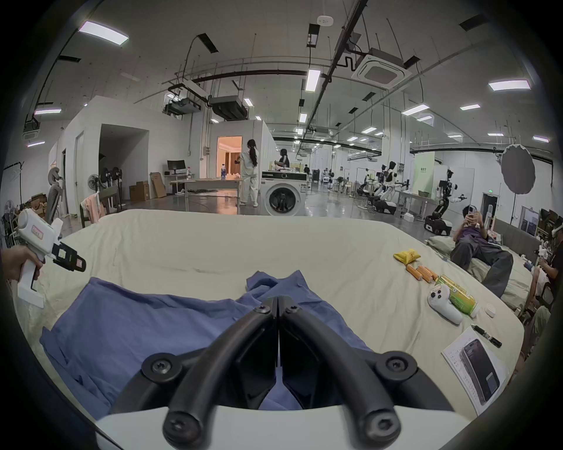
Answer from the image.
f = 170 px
- What's the depth of the point at (186, 127) in this frame in feet? Number only.
= 17
- So how far away from us is the point at (375, 222) in this picture in feet? Number only.
= 3
- what depth is the point at (276, 116) at
(in feet) Number only.
= 24
